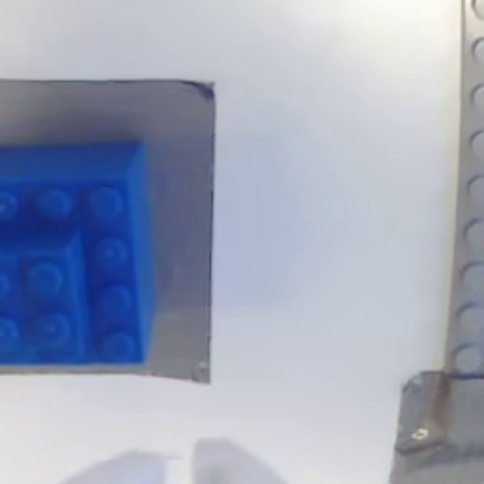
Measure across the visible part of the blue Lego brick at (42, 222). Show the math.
Real size: about 3.6 cm
Edges: (40, 146), (46, 364)
Size in the image = sqrt((46 - 40)^2 + (364 - 146)^2) = 218 px
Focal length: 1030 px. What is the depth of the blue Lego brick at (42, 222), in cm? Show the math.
Distance = focal length * real size / size in the image = 1030 * 3.6 / 218 = 17.0 cm
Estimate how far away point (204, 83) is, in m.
0.169
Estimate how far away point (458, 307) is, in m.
0.176
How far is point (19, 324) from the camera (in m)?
0.162
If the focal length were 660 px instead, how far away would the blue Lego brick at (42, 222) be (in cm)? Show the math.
Distance = focal length * real size / size in the image = 660 * 3.6 / 218 = 10.9 cm
